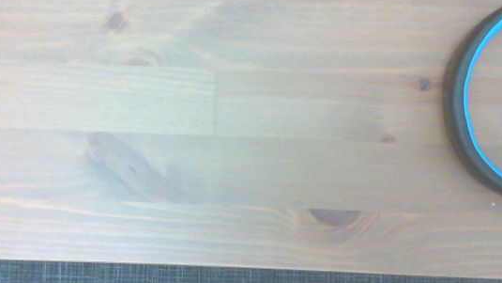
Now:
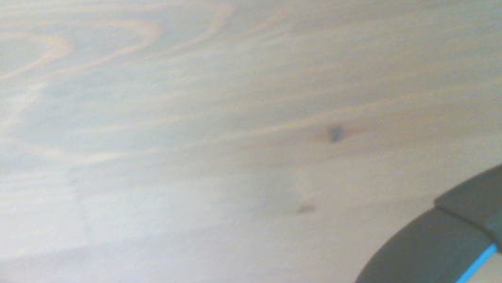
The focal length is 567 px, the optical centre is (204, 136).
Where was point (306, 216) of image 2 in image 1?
[390, 144]
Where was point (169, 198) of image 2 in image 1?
[288, 108]
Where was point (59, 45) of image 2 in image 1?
out of view
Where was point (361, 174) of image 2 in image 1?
[438, 120]
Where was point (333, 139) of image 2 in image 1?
[422, 88]
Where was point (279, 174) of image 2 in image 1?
[376, 107]
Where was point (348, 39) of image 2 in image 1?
[448, 18]
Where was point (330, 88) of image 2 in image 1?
[428, 51]
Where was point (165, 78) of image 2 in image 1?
[307, 17]
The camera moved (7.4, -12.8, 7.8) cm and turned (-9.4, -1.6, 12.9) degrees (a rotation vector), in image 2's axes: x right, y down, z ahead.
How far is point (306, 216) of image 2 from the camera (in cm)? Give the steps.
Same point in image 1: (390, 144)
Lens distortion: small
Without the rotation = (390, 144) rotated by (9.4, 1.6, -12.9) degrees = (397, 6)
Disparity in y = 6 - 216 = -210 px
Pixels from centre = 6 - 136 = -130 px
Depth = (focal length * move down - pixels from centre * move ahead) / disparity = (567 * (-12.8) - (-130) * 7.8) / (-210) = (-7257.6 - (-1014)) / (-210) = -6243.6 / (-210) = 29.7 cm
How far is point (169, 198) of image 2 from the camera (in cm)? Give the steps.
Same point in image 1: (288, 108)
Lens distortion: small
Without the rotation = (288, 108) rotated by (9.4, 1.6, -12.9) degrees = (287, -7)
Disparity in y = -7 - 198 = -205 px
Pixels from centre = -7 - 136 = -143 px
Depth = (focal length * move down - pixels from centre * move ahead) / disparity = (567 * (-12.8) - (-143) * 7.8) / (-205) = (-7257.6 - (-1115.4)) / (-205) = -6142.2 / (-205) = 30.0 cm
